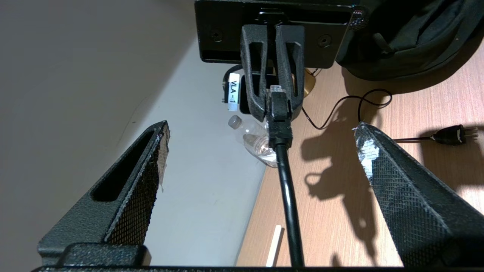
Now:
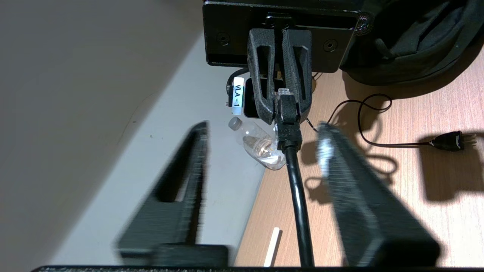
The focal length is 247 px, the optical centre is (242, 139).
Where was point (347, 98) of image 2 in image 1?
[347, 94]
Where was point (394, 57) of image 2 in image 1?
[393, 52]
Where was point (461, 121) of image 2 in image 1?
[462, 114]
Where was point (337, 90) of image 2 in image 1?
[336, 86]
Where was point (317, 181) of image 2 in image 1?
[317, 177]
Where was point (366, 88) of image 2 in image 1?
[366, 84]
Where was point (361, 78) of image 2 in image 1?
[360, 73]
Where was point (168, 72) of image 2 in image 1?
[166, 72]
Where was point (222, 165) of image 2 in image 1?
[223, 164]
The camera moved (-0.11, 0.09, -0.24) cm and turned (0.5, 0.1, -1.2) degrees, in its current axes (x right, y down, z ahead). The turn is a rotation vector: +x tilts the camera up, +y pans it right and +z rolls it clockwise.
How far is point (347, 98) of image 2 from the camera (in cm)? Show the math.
Match in image 1: (347, 94)
Lens distortion: small
Corrected for the turn = (347, 94) rotated by (-0.5, -0.1, 1.2) degrees = (347, 98)
Disparity in x = 347 − 347 = 0 px, too small to triangulate
Depth ≈ 63.3 cm
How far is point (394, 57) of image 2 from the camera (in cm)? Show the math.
Match in image 1: (393, 52)
Lens distortion: small
Corrected for the turn = (393, 52) rotated by (-0.5, -0.1, 1.2) degrees = (394, 58)
Disparity in y = 58 − 57 = 1 px, too small to triangulate
Depth ≈ 42.8 cm
